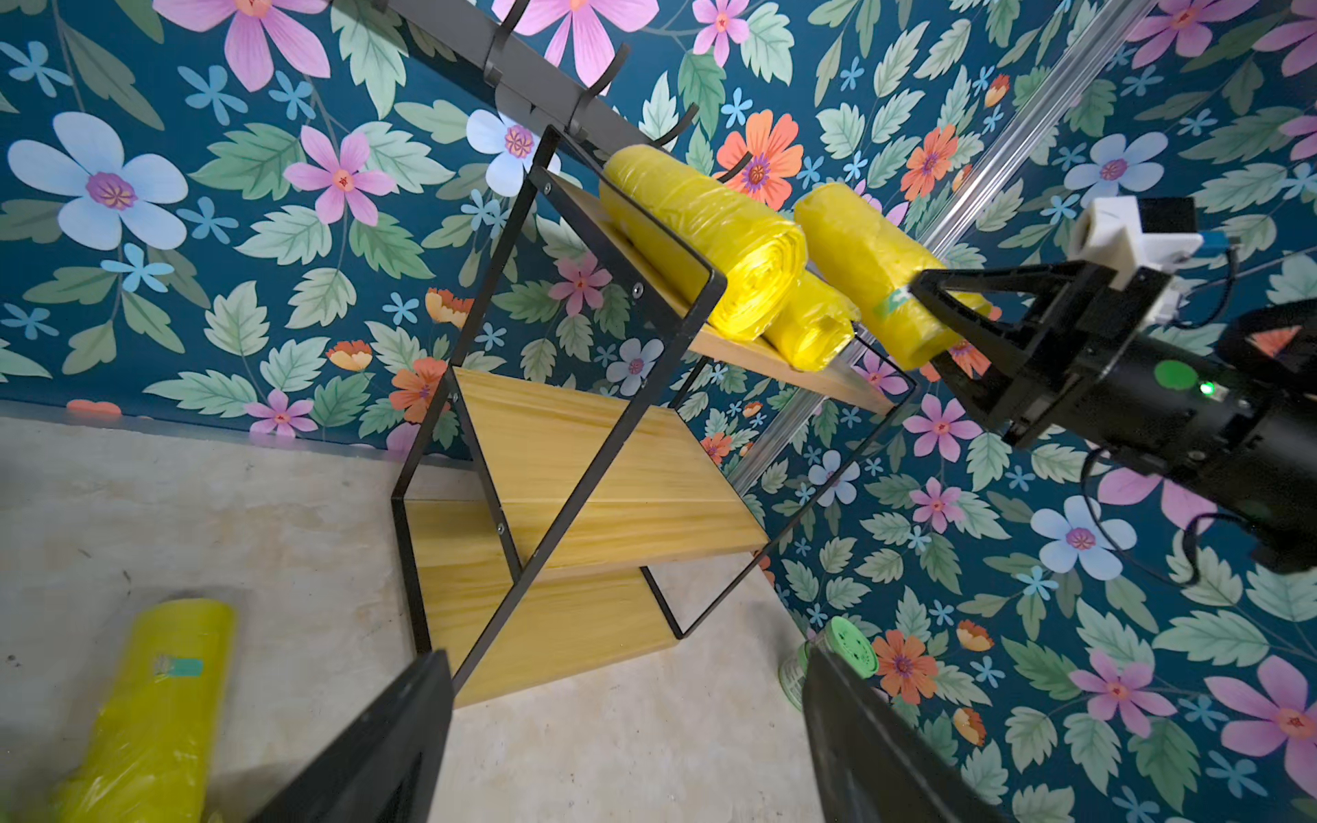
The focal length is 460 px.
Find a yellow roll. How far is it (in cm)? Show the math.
Position in the image: (866, 255)
Edges: (814, 188), (948, 348)
Apparent size = √((948 − 814)² + (348 − 188)²) = 209 px
Actual size ≈ 13.1 cm
Depth = focal length × actual size ÷ apparent size = 460 × 13.1 ÷ 209 = 28.8 cm
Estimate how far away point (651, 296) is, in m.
0.23
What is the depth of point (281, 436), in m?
0.49
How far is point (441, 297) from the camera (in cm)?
47.7
